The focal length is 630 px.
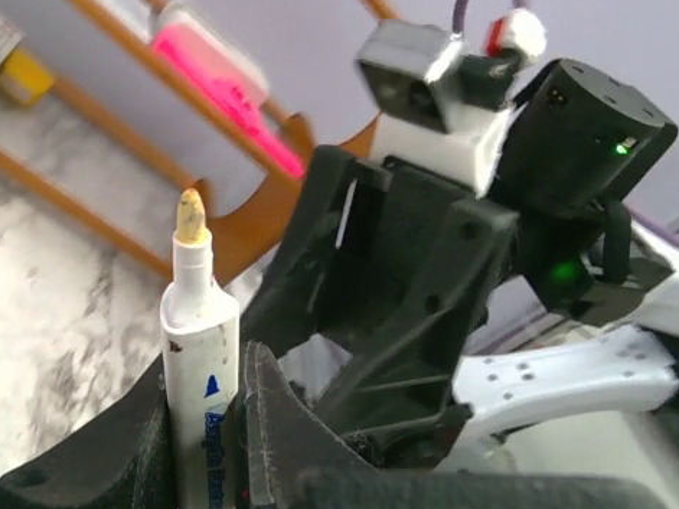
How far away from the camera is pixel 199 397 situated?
102 mm

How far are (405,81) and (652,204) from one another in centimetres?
65.3

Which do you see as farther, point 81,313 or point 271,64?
point 271,64

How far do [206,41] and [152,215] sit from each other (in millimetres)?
198

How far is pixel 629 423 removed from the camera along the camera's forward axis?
8.598ft

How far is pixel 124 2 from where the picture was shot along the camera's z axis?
44.5cm

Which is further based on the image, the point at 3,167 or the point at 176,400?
the point at 3,167

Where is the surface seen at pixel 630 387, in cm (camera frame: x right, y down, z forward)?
(23.2, 10.8, 54.0)

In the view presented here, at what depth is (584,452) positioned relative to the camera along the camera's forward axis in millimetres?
2656

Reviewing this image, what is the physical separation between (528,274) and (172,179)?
0.424m

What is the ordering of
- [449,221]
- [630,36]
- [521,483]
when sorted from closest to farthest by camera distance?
[521,483] → [449,221] → [630,36]

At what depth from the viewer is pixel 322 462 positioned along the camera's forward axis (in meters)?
0.080

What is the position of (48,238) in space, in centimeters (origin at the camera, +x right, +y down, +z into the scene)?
(-22.8, -1.3, 46.2)

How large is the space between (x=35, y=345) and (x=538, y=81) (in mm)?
333

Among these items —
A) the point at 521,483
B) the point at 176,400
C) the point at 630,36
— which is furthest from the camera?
the point at 630,36

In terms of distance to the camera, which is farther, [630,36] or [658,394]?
[630,36]

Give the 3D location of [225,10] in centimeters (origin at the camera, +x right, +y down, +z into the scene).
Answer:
(-11.8, -24.9, 63.7)

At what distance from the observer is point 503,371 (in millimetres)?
530

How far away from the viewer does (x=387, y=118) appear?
11.79 inches

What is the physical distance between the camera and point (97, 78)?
0.615 metres

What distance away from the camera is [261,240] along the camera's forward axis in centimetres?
53.1

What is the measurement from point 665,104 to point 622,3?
131 millimetres

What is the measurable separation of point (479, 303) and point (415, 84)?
0.094 metres
